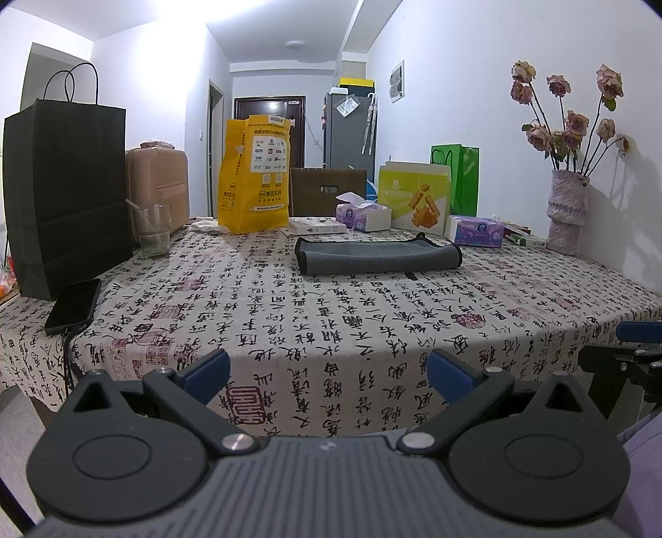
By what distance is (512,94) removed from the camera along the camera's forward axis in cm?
64.8

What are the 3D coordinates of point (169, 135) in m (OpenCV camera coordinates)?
(-1.549, -1.369, 2.488)

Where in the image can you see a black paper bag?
[66, 186]

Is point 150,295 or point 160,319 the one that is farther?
point 150,295

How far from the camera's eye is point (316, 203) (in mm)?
1544

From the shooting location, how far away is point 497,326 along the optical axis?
32.8 cm

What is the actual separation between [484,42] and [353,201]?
1.176 meters

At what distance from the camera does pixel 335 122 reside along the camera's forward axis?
312.4 centimetres

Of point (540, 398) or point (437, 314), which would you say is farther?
point (437, 314)

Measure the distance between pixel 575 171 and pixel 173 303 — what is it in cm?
97.2

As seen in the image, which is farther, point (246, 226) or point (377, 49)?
point (377, 49)

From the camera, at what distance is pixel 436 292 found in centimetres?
43.0

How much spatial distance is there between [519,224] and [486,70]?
30.15 inches

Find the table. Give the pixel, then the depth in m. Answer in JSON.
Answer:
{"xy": [331, 323], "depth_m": 0.339}

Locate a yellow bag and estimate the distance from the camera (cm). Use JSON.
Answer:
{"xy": [257, 174], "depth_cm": 72.1}

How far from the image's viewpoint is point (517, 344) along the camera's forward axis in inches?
11.94

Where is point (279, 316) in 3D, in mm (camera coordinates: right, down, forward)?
(-57, 47, 350)

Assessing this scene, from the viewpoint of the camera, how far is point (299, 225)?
751 mm

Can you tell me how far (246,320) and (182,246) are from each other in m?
0.405

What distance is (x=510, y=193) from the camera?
110.2 centimetres

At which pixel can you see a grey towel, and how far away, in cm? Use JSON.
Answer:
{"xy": [379, 258], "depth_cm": 49.7}

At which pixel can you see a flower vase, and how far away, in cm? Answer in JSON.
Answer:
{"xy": [567, 211], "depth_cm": 64.9}

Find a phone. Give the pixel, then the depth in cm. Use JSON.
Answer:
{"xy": [75, 306], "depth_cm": 31.3}
